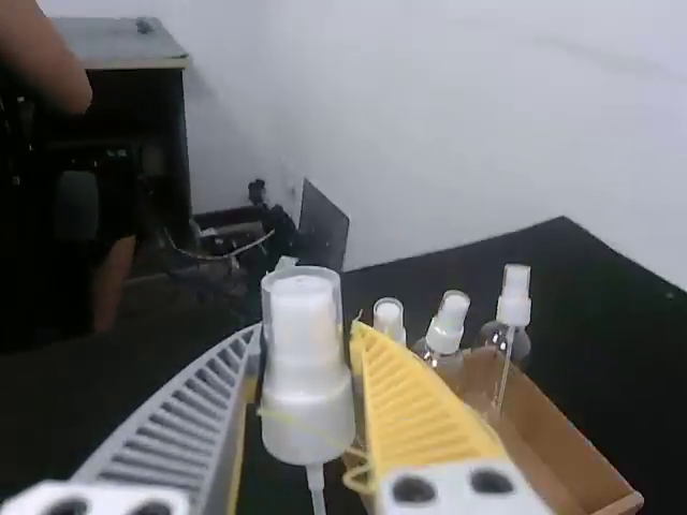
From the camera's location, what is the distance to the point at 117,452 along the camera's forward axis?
0.266 ft

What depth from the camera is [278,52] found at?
1.406m

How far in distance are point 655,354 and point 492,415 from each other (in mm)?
221

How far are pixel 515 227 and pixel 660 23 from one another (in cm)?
35.0

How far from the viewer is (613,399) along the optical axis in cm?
45.1

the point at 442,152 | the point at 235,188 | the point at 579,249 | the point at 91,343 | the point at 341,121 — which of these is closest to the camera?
the point at 91,343

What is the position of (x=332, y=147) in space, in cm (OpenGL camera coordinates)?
(0.4, 26.7, -128.0)

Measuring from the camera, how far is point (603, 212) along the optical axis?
67.8cm

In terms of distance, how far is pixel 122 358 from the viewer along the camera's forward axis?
1.385ft

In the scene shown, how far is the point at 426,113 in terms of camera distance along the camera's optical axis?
0.937m

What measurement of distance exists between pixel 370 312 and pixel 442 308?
0.185m

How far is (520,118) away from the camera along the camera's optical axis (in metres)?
0.758

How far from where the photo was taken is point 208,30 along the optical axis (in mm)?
1470

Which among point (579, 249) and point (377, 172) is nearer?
point (579, 249)

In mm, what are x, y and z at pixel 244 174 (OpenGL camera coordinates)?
(-307, 266, -1730)

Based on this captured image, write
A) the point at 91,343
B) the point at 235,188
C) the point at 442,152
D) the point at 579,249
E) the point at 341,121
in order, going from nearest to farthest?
the point at 91,343, the point at 579,249, the point at 442,152, the point at 341,121, the point at 235,188

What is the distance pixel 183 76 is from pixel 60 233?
0.863 meters

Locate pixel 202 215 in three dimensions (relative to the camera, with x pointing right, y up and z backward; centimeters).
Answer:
(-46.3, 12.4, -176.4)

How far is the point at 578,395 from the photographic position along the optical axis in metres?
0.452

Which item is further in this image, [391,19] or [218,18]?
[218,18]

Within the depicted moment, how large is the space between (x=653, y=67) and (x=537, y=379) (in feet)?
1.318

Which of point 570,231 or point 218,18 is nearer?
point 570,231

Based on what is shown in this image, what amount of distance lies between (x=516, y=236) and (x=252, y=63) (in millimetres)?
1139
